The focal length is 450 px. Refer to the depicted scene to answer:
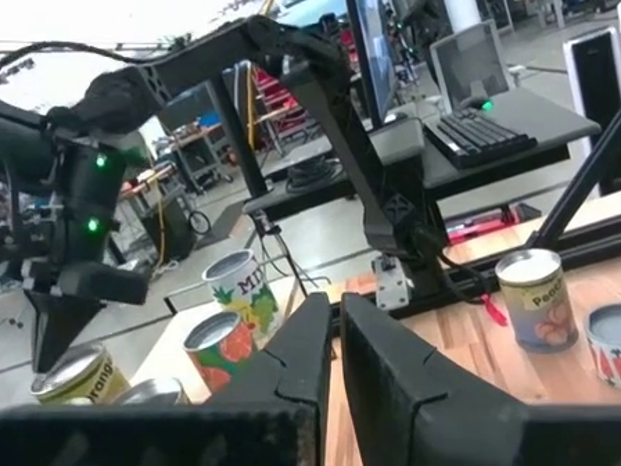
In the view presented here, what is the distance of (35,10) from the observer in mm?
3871

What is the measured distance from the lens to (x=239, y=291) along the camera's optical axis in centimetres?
48.4

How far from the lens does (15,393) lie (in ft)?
9.917

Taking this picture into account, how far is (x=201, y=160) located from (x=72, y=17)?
203.2 centimetres

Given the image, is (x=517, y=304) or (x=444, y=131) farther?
(x=444, y=131)

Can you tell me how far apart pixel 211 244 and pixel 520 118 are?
3.457m

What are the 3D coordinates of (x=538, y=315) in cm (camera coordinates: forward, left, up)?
(49.9, -24.9, -9.0)

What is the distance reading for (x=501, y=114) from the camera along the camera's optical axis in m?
1.189

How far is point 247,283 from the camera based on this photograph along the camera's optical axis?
0.488 meters

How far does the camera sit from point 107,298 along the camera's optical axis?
0.357 m

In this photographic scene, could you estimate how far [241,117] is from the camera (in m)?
1.132

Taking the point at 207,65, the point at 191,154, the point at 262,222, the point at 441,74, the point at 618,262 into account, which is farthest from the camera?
the point at 191,154

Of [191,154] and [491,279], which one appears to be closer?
[491,279]

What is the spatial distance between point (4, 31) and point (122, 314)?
261.3 cm

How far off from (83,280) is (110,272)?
0.021 metres

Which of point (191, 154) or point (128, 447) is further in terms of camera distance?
point (191, 154)

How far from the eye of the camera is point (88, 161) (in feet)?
1.332

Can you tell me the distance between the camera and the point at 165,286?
146.48 inches

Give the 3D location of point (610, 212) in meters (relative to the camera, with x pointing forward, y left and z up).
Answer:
(0.705, -0.462, 0.031)

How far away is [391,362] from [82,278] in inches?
13.14

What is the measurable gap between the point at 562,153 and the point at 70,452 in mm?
1061

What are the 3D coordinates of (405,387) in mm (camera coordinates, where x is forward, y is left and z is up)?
(63, -13, -21)

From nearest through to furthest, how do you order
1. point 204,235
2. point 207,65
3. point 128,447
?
point 128,447 → point 207,65 → point 204,235
